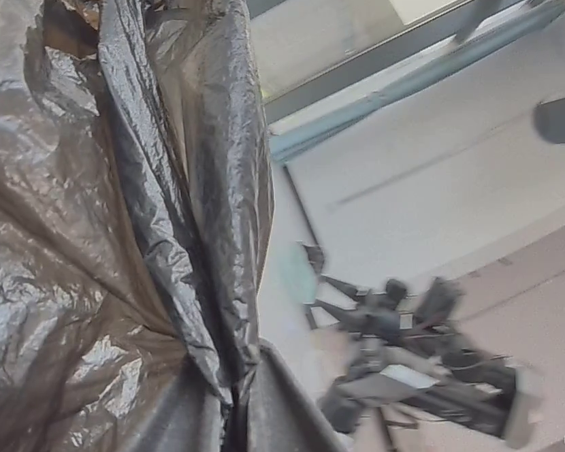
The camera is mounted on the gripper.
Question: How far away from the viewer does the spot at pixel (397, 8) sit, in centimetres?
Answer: 178.3cm from the camera.

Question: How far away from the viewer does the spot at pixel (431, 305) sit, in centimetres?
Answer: 52.6cm from the camera.

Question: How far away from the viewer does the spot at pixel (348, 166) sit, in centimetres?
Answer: 331.4cm from the camera.

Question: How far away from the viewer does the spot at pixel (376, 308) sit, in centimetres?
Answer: 55.3cm from the camera.

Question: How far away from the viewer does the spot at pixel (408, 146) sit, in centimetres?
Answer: 315.6cm from the camera.

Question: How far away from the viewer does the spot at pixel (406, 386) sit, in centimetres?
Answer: 52.5cm from the camera.

